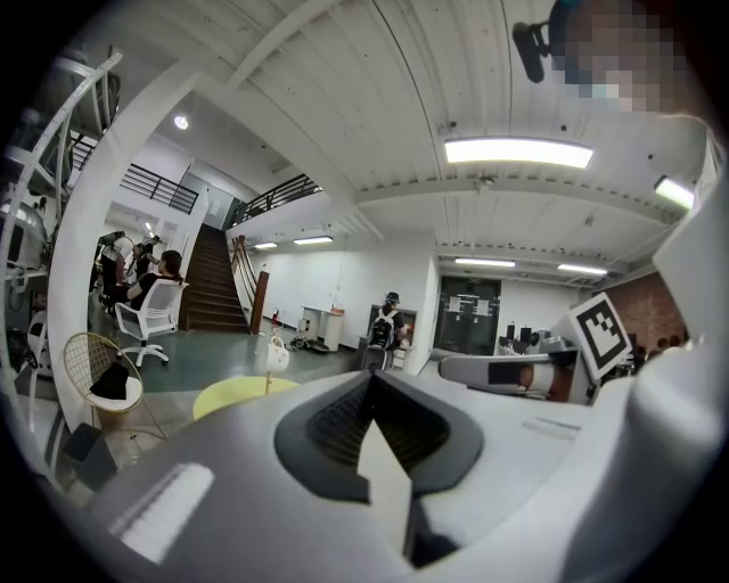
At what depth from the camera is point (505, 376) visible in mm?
115

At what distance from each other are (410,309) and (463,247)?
1935 millimetres

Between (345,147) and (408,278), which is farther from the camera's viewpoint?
(408,278)

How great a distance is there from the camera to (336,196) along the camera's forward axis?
2.170 m

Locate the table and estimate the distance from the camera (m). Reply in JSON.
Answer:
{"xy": [227, 397], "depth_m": 0.543}

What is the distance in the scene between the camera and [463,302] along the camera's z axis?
5.159 m

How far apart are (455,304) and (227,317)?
611.4 centimetres

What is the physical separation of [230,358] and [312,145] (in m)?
2.710

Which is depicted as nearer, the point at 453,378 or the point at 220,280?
the point at 453,378

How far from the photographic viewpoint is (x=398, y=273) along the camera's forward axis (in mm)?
3289

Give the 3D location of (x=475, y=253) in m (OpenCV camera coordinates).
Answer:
(2.379, -0.828, 3.390)

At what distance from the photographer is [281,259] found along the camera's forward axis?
4.968m

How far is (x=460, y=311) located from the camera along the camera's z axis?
5.152 metres

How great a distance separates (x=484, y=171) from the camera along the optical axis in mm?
1472

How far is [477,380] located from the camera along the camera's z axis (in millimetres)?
124

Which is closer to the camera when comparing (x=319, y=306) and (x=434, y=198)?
(x=434, y=198)

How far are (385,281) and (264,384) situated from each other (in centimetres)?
282.9

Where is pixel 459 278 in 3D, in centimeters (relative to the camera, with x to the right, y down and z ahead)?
(304.0, -40.9, 528.9)
